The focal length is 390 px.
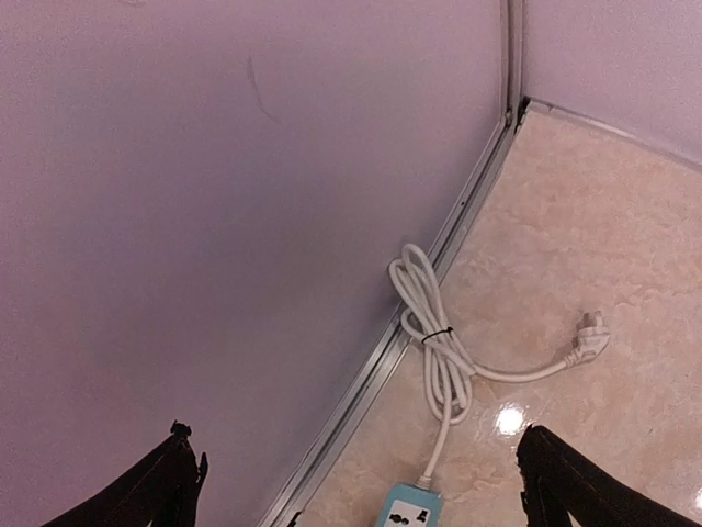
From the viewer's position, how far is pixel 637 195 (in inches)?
15.63

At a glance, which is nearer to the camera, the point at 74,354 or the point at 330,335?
the point at 74,354

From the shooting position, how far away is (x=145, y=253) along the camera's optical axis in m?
0.158

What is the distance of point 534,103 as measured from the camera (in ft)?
1.753

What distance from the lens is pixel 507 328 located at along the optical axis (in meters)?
0.369

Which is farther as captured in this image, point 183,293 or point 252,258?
point 252,258

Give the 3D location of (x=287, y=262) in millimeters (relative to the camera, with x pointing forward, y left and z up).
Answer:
(250, 42, 1)

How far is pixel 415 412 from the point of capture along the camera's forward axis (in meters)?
0.352

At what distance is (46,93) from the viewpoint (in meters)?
0.095

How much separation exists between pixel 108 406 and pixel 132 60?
0.161 meters

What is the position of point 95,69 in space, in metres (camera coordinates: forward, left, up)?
(0.107, 0.093, 0.070)

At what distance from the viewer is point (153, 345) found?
0.177 m

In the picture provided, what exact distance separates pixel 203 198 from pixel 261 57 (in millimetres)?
75

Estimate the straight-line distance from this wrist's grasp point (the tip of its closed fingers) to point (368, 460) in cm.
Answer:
28.1

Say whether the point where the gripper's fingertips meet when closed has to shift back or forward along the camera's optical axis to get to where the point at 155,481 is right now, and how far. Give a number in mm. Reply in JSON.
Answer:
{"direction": "back", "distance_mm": 22}

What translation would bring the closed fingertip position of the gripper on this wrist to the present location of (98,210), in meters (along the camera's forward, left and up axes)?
(0.036, 0.102, 0.072)

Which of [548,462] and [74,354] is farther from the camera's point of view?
[74,354]

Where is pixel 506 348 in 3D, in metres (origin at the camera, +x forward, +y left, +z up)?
(0.359, -0.153, -0.084)

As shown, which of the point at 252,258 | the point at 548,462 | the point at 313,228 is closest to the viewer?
the point at 548,462

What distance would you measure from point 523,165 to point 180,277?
17.32 inches

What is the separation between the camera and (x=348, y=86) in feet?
0.764

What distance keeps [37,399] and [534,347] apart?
39.4cm

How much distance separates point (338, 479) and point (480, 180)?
15.47 inches

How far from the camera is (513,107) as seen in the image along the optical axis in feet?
1.775

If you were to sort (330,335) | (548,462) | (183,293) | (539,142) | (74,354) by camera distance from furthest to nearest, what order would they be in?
(539,142) > (330,335) > (183,293) > (74,354) > (548,462)

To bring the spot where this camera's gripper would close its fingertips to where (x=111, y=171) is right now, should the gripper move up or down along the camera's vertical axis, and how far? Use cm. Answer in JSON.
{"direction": "up", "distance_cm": 8.7}

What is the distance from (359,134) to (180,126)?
0.470 feet
